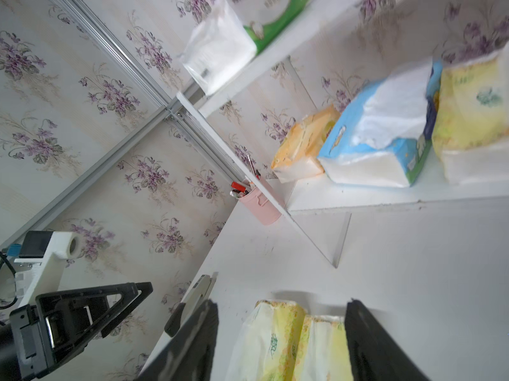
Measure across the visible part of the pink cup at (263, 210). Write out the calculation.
Actual span ≈ 10.7 cm
Edge pixels: (248, 193), (273, 222)
Span in the image = √((273 - 248)² + (222 - 193)²) = 38 px
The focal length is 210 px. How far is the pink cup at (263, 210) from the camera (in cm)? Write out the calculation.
Distance from the camera = focal length · actual span / span in the image = 210 · 10.7 / 38 = 59.1 cm
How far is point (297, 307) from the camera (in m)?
0.34
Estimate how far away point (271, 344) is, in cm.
32.7
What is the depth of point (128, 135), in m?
0.62
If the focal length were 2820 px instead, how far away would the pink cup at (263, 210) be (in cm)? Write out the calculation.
Distance from the camera = focal length · actual span / span in the image = 2820 · 10.7 / 38 = 794.1 cm
